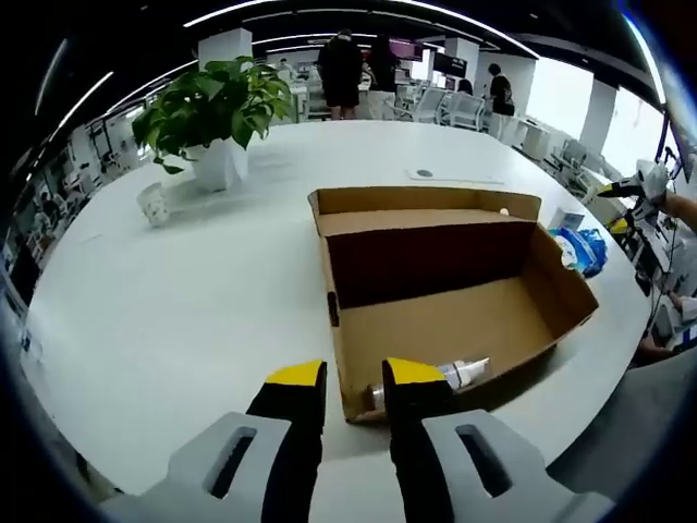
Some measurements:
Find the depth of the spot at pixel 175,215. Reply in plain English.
The photo places the spot at pixel 175,215 at a depth of 391 millimetres.
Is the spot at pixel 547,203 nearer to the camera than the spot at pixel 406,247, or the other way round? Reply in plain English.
In the depth comparison of the spot at pixel 406,247 and the spot at pixel 547,203, the closer one is the spot at pixel 406,247.
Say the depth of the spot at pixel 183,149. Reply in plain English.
From the lens, the spot at pixel 183,149 is about 322 millimetres away.
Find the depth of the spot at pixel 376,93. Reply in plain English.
The spot at pixel 376,93 appears at a camera distance of 2186 millimetres.
